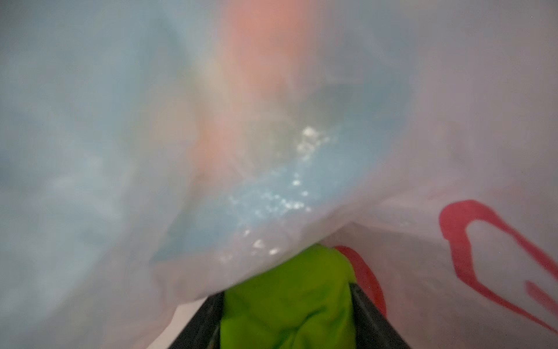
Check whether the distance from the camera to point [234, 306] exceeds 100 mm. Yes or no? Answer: no
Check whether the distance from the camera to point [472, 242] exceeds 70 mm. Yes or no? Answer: yes
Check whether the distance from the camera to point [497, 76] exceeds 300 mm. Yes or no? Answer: no
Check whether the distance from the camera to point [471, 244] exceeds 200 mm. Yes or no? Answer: no
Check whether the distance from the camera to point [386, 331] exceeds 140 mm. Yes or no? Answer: no
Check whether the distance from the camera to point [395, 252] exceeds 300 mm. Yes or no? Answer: no
